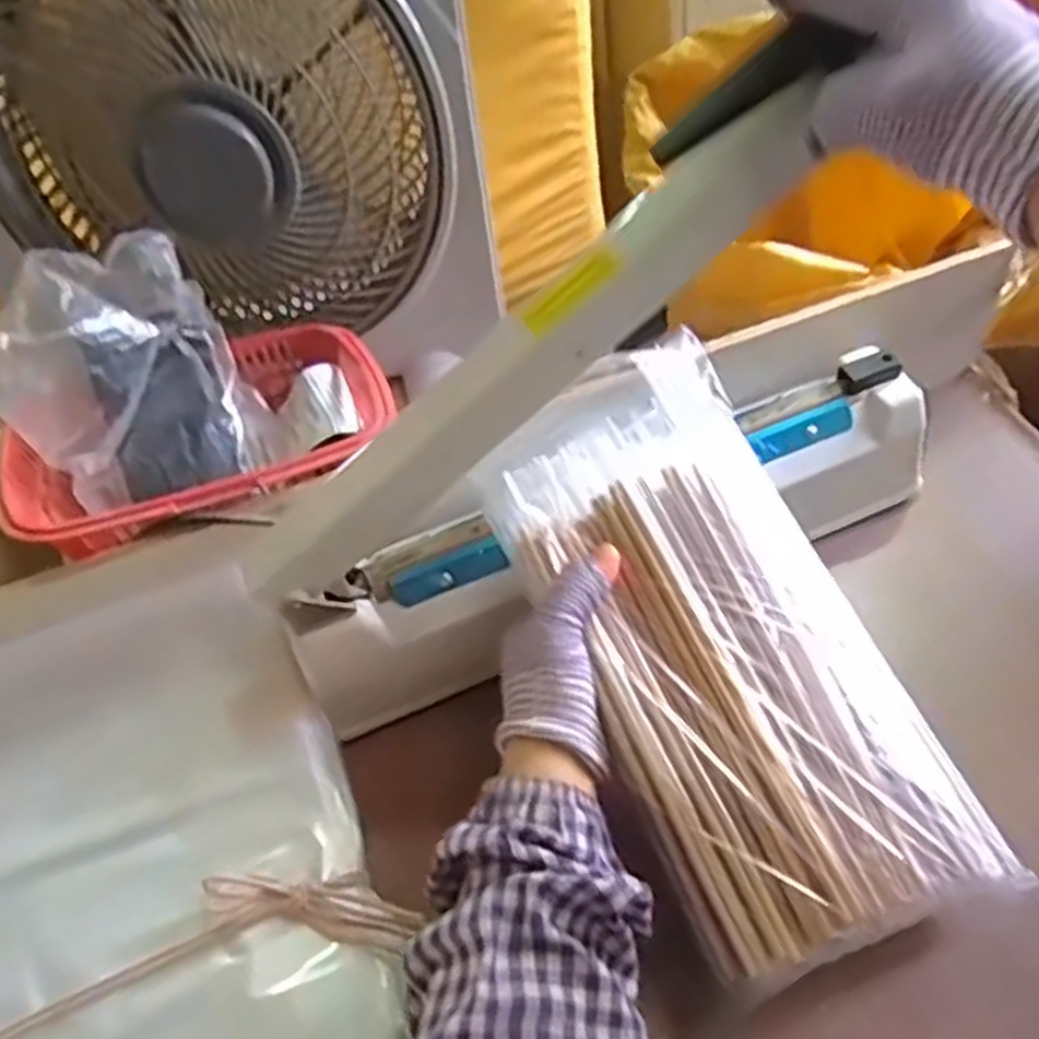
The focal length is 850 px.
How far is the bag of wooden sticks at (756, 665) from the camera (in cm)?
43.0
